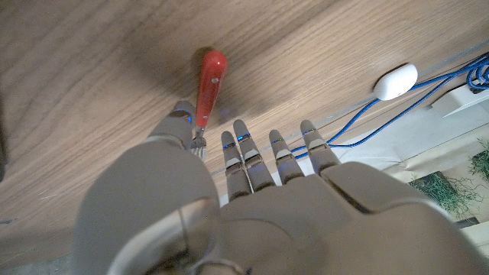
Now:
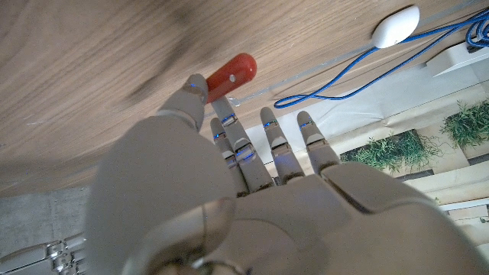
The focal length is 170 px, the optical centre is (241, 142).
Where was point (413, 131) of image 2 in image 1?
[438, 173]
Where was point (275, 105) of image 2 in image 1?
hidden
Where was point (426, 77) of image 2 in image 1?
[436, 118]
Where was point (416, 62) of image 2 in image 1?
[421, 105]
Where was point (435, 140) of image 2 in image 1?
[468, 183]
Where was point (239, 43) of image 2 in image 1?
[248, 109]
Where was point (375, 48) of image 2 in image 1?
[378, 99]
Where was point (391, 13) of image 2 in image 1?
[388, 71]
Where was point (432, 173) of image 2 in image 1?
[477, 221]
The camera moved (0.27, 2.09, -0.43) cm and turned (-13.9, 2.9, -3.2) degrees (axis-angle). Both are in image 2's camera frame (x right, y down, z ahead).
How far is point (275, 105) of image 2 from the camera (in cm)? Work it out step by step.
Match in image 1: hidden, so can't triangulate
Depth ~ 39.5 cm
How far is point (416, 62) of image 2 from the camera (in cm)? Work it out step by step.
Match in image 1: (421, 105)
Lens distortion: small, but non-square pixels can throw off triangulation
Depth ~ 47.1 cm
